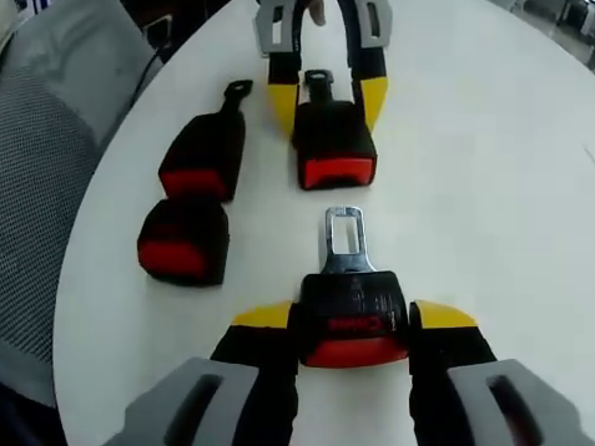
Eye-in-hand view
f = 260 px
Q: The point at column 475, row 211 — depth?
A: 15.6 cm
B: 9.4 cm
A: A
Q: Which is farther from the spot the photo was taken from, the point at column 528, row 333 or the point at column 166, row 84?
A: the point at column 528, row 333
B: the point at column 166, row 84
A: B
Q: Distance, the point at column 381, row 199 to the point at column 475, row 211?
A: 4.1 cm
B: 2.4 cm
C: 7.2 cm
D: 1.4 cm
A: C
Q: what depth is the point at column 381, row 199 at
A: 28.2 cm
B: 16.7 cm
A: B
